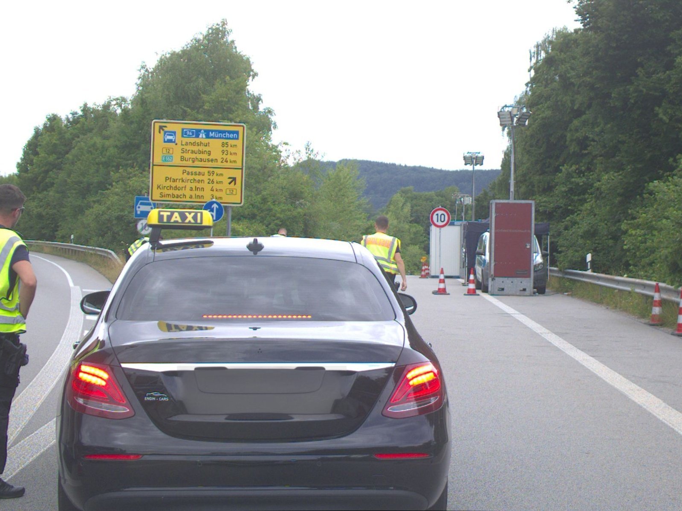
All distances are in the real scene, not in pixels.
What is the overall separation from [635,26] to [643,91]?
1.86 metres

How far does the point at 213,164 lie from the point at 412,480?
46267mm

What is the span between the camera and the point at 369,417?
610cm

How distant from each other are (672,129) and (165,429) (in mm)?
39229

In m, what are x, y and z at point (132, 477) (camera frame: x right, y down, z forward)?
(-0.86, 0.91, 6.03)

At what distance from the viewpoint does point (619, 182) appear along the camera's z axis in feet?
173

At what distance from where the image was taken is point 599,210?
5555cm

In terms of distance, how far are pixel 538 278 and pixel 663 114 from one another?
19.3 feet

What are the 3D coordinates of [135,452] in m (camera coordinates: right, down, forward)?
(-0.84, 0.80, 5.99)

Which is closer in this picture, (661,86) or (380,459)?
(380,459)

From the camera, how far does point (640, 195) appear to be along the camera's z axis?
43748mm

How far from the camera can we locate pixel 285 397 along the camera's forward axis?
20.0 ft

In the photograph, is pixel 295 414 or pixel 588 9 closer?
pixel 295 414

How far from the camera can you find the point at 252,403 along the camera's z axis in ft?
20.0

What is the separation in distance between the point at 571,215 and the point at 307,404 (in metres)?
52.8

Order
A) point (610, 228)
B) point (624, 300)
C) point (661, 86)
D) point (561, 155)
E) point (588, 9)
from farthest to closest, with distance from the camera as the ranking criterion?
point (561, 155) > point (610, 228) > point (588, 9) > point (661, 86) > point (624, 300)

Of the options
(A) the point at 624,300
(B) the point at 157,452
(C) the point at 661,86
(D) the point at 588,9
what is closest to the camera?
(B) the point at 157,452

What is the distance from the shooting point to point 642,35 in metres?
41.5

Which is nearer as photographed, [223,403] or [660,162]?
[223,403]

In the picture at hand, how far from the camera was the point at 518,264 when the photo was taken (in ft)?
136

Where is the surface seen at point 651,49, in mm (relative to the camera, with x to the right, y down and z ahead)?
(8938, -5906, 41994)

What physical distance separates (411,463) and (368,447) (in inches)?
7.5

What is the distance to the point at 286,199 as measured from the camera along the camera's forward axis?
200 ft
